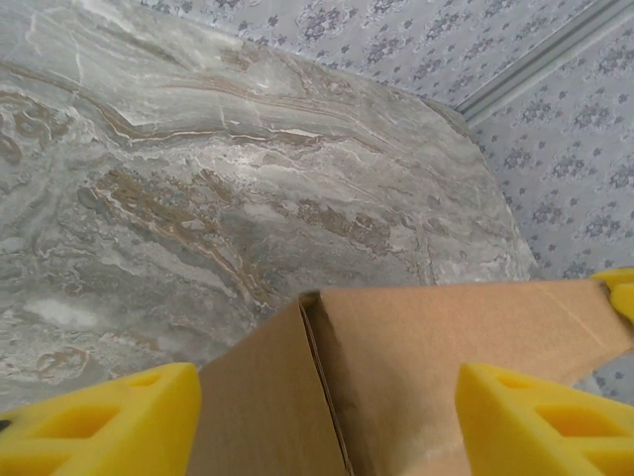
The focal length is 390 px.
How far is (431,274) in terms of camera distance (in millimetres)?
436

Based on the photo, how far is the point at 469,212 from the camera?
564 mm

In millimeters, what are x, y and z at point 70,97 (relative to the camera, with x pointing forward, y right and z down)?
(254, -166, -93)

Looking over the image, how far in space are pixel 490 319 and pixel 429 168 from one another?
1.381ft

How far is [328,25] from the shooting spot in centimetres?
45.4

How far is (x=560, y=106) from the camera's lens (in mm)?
670

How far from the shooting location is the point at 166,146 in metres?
0.286

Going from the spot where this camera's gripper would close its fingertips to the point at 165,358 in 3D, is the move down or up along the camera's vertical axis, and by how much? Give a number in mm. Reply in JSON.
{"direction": "down", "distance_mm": 35}

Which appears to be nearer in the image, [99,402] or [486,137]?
[99,402]

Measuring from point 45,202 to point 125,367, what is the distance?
4.08 inches

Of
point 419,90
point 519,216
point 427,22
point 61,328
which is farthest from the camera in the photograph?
point 519,216

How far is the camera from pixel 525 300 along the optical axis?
18.1 centimetres

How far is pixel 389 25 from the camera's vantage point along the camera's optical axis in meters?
0.490

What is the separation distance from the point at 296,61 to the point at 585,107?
0.512 metres

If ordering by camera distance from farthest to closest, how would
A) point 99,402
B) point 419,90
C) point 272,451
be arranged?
point 419,90
point 272,451
point 99,402

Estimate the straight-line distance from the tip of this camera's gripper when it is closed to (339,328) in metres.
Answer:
0.019

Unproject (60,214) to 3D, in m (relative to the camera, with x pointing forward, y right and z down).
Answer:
(0.221, -0.150, -0.014)

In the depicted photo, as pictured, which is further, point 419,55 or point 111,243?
point 419,55

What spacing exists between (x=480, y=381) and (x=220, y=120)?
0.306 meters

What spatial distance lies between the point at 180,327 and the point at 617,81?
73.5 centimetres

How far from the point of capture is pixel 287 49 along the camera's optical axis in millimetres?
467

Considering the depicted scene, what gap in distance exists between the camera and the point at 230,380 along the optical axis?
5.47 inches

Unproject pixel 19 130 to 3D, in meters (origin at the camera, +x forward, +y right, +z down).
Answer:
(0.225, -0.177, -0.063)

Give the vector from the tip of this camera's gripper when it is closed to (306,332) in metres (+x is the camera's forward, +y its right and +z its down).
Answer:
(0.019, -0.006, -0.008)

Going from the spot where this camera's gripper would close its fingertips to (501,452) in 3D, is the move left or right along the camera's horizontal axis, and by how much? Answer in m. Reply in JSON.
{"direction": "right", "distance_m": 0.032}

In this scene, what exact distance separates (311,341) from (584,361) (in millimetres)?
151
